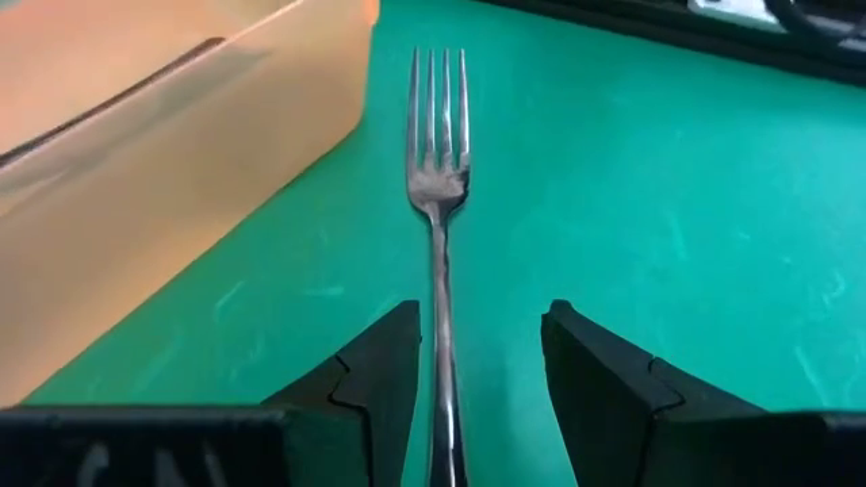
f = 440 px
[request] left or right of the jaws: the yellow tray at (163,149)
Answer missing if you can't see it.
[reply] Left.
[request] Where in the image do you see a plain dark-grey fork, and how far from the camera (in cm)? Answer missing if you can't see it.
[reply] (436,190), 16.9 cm
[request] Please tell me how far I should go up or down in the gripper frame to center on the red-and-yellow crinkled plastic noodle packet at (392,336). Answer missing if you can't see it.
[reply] missing
